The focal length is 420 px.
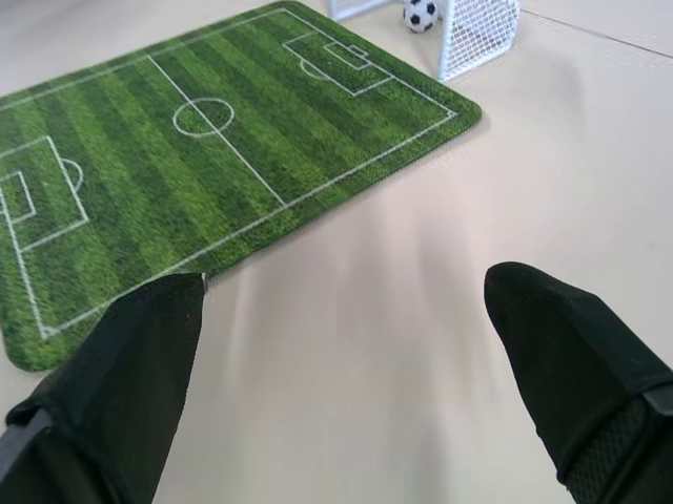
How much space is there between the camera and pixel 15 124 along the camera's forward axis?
216 millimetres

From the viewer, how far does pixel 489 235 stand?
0.550ft

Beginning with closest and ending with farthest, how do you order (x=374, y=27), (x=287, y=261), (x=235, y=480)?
1. (x=235, y=480)
2. (x=287, y=261)
3. (x=374, y=27)

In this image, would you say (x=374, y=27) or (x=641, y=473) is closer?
(x=641, y=473)

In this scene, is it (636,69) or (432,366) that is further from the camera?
(636,69)

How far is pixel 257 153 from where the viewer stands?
19.2cm

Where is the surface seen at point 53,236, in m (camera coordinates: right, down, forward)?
(-0.111, -0.006, 0.164)

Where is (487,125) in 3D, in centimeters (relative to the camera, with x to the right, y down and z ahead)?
(7.9, -6.4, 20.8)

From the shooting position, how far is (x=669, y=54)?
0.800ft

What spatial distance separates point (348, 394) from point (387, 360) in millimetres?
17

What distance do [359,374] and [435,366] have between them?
26 millimetres

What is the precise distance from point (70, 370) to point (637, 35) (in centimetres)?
34.1

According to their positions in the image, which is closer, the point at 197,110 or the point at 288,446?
the point at 288,446

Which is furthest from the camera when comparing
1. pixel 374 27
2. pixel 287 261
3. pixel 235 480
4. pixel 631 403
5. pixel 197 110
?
pixel 374 27

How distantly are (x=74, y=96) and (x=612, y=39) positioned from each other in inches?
12.81

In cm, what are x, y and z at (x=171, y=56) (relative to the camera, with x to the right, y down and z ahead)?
(-9.8, -12.1, 25.3)

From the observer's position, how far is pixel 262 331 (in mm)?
146

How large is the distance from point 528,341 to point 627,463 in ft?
0.085

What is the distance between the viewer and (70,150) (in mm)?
198

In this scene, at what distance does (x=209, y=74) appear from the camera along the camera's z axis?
238 millimetres

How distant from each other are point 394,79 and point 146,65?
14.8 centimetres

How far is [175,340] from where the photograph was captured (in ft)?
0.261

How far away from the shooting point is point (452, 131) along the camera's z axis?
20.1 centimetres
